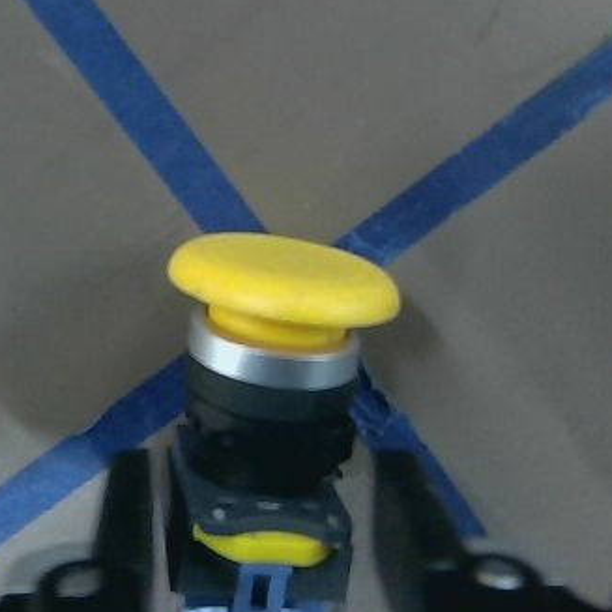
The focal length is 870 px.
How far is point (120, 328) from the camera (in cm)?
16.4
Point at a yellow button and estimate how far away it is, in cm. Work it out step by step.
Pixel: (274, 291)
Edges: (169, 275), (396, 310)
Apparent size = √((396 − 169)² + (310 − 275)²) = 230 px
Actual size ≈ 3.8 cm
Distance = focal length × actual size / apparent size = 870 × 3.8 / 230 = 14.4 cm
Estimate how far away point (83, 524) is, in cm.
17.0
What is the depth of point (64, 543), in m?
0.17
